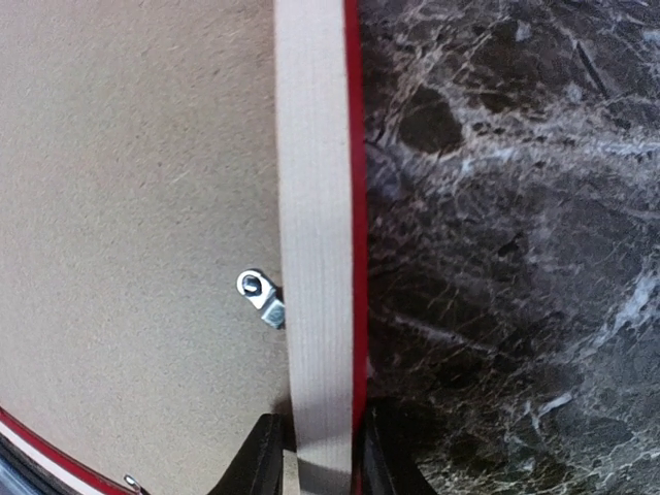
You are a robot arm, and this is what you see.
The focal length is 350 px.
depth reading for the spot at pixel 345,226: 74 mm
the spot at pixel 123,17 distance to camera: 90 mm
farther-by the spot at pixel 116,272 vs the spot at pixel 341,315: 27 mm
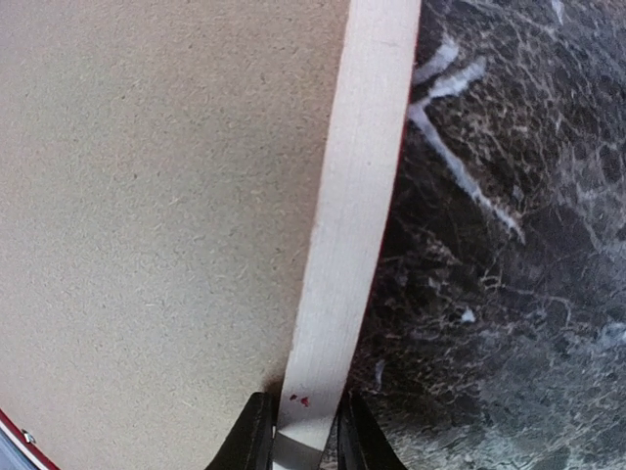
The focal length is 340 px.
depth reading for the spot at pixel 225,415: 103 mm
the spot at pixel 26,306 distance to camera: 121 mm
